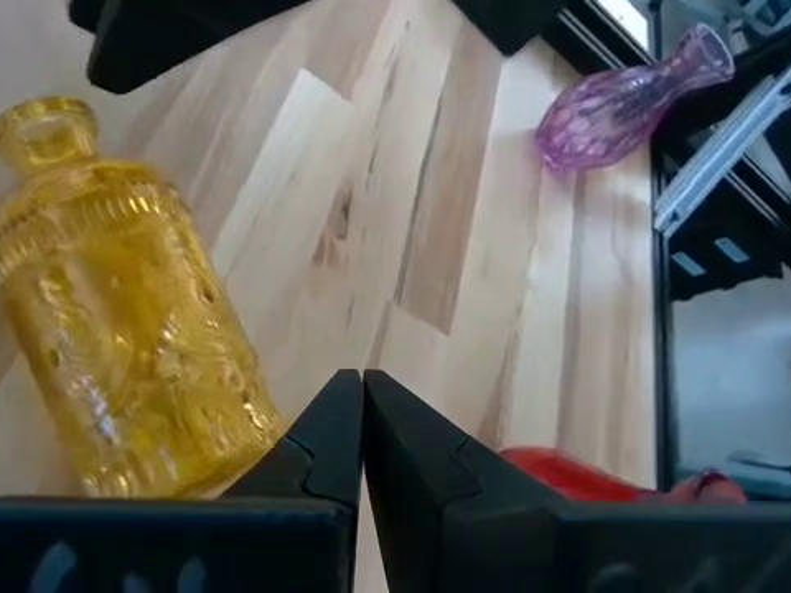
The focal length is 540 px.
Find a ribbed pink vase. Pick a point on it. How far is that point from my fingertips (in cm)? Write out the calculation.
Where the fingertips would meet: pixel (367, 395), depth: about 11.0 cm
Ribbed pink vase: pixel (602, 117), depth: about 35.2 cm
Forward = object depth - fingertip depth = 35.2 - 11.0 = 24.2 cm
Right of the fingertips: about 17.9 cm
Down from the fingertips: about -14.1 cm
Straight-line distance = sqrt(forward^2 + right^2 + down^2) = sqrt(24.2^2 + 17.9^2 + (-14.1)^2) = 33.2 cm
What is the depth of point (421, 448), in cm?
7.2
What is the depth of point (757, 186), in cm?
54.5
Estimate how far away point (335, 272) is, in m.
0.260
